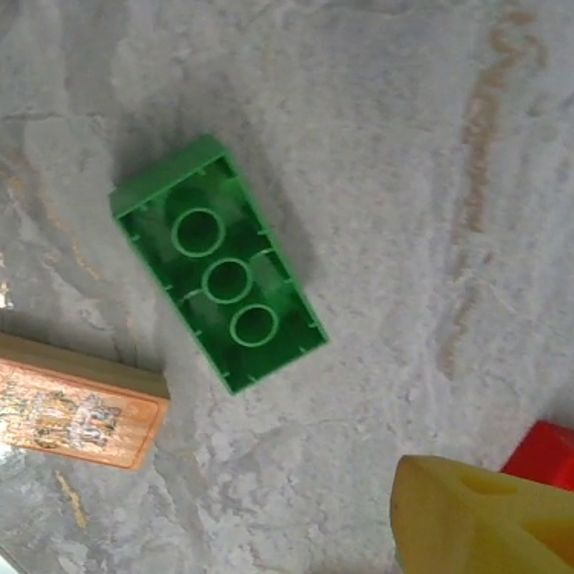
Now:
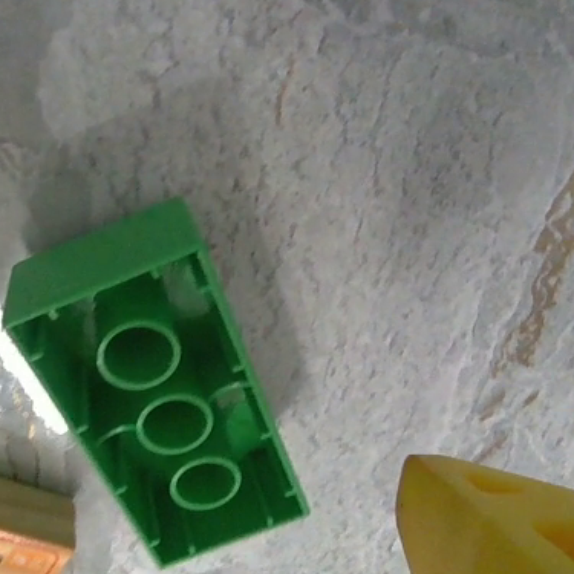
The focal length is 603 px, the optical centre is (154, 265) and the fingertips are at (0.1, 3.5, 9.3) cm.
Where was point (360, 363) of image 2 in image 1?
[353, 243]
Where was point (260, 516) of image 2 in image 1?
[297, 347]
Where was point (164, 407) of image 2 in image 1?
[219, 269]
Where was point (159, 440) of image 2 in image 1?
[219, 294]
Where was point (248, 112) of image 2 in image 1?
[245, 73]
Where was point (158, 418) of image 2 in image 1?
[216, 281]
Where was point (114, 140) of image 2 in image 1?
[161, 103]
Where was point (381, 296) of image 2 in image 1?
[358, 190]
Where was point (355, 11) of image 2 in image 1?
out of view
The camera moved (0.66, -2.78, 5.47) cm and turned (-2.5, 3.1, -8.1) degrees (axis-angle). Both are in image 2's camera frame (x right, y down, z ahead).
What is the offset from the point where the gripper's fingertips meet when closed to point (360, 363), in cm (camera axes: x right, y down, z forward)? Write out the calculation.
In image 1: (353, 243)
Lens distortion: small
With the camera's turn undone = (353, 243) rotated by (2.5, -3.1, 8.1) degrees = (321, 243)
Parallax in y = 243 - 363 = -120 px
Pixels from centre = 243 - 265 = -22 px
Depth = (focal length * move down - pixels from centre * move ahead) / parallax = (603 * (-2.78) - (-22) * 5.47) / (-120) = (-1676.34 - (-120.34)) / (-120) = -1556 / (-120) = 13.0 cm
Right of the camera = (x - centre x) * depth / focal length = (360 - 154) * 13.0 / 603 = 4.4 cm
Down from the camera = (y - centre y) * depth / focal length = (363 - 265) * 13.0 / 603 = 2.1 cm
Offset = (right, down, depth) - fingertips = (4.4, 2.1, 13.0) - (0.1, 3.5, 9.3) = (4.3, -1.4, 3.7) cm
Between the fingers? no
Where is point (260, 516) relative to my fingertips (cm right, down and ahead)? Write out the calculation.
In image 1: (297, 347)
Lens distortion: small
With the camera's turn undone = (297, 347) rotated by (2.5, -3.1, 8.1) degrees = (251, 336)
Parallax in y = 336 - 516 = -180 px
Pixels from centre = 336 - 265 = 71 px
Depth = (focal length * move down - pixels from centre * move ahead) / parallax = (603 * (-2.78) - 71 * 5.47) / (-180) = (-1676.34 - 388.37) / (-180) = -2064.71 / (-180) = 11.5 cm
Right of the camera = (x - centre x) * depth / focal length = (260 - 154) * 11.5 / 603 = 2.0 cm
Down from the camera = (y - centre y) * depth / focal length = (516 - 265) * 11.5 / 603 = 4.8 cm
Offset = (right, down, depth) - fingertips = (2.0, 4.8, 11.5) - (0.1, 3.5, 9.3) = (1.9, 1.3, 2.2) cm
Between the fingers? no
